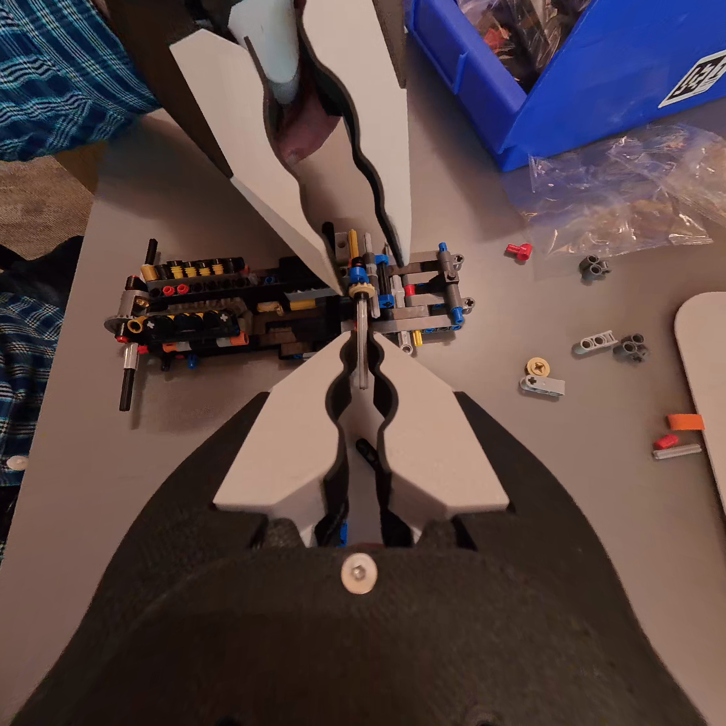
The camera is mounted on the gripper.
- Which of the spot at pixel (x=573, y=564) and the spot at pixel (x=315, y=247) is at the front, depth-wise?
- The spot at pixel (x=573, y=564)
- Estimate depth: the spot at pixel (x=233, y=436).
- 7.8cm
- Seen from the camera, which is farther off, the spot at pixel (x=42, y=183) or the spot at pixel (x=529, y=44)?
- The spot at pixel (x=42, y=183)
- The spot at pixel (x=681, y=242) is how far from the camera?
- 19.4cm
